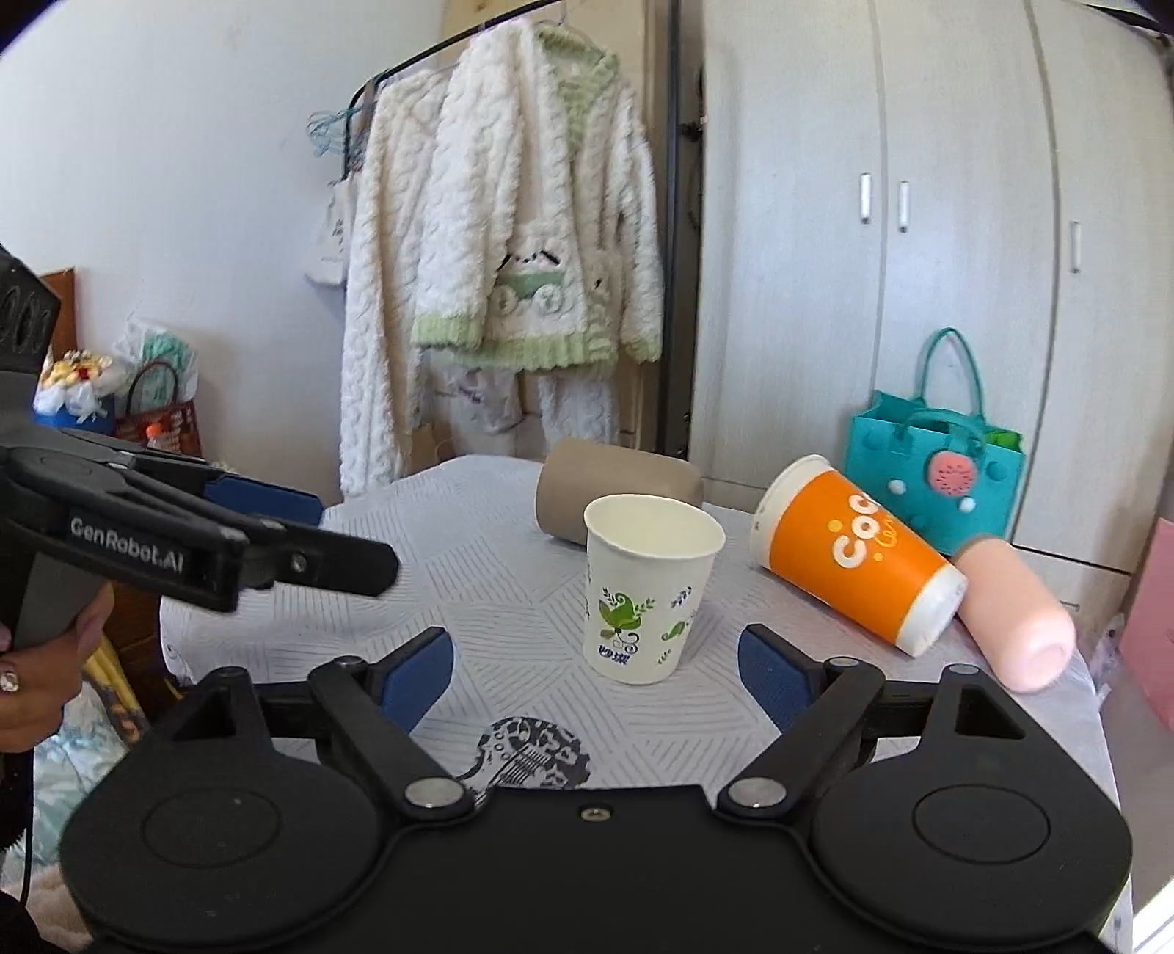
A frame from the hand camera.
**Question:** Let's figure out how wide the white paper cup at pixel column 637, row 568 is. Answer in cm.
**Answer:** Maybe 5.5 centimetres.

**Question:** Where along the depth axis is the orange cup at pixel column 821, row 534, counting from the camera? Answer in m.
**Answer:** Roughly 0.319 metres.

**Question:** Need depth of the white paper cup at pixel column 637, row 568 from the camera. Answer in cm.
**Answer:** Approximately 23.5 centimetres.

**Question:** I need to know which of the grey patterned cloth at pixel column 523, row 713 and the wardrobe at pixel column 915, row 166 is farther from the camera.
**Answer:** Farther: the wardrobe

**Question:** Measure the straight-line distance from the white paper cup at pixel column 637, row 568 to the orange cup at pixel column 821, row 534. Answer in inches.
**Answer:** Best guess: 5.9 inches.

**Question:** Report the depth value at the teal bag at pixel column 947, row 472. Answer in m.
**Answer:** The depth is 0.697 metres.

